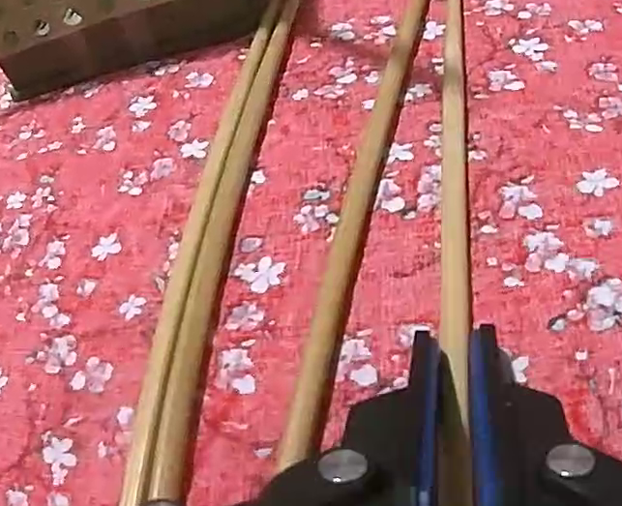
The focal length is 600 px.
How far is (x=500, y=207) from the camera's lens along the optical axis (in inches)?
5.85

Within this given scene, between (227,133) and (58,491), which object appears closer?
(58,491)

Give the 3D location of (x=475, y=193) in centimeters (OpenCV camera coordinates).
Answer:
(4.4, -1.6, 15.4)

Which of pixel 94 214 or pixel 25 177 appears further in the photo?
pixel 25 177

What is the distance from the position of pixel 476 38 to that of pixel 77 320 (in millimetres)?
161

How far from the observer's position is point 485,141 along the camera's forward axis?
0.536ft

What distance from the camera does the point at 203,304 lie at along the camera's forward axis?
0.505ft

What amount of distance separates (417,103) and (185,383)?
109 mm

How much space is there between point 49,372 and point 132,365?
2.9 cm

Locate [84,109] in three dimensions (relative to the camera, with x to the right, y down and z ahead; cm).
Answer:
(-9.7, -5.6, 23.1)

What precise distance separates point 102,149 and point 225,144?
0.190 ft

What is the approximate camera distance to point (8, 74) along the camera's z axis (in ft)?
0.812

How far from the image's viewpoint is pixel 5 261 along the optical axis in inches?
7.53

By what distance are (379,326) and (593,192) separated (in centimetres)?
6.7

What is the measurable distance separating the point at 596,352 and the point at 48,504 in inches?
5.55

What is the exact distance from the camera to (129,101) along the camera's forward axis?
226mm

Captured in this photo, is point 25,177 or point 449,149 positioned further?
point 25,177

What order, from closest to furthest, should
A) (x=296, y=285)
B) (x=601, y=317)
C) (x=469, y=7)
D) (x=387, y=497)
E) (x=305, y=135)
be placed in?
(x=387, y=497) → (x=601, y=317) → (x=296, y=285) → (x=305, y=135) → (x=469, y=7)

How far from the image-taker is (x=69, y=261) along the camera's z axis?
0.181 m

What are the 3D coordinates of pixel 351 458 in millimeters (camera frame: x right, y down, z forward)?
(5, 28, 78)

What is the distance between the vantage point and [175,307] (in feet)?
0.503

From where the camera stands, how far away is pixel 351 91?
7.55 inches

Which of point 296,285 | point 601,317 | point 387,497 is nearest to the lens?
point 387,497
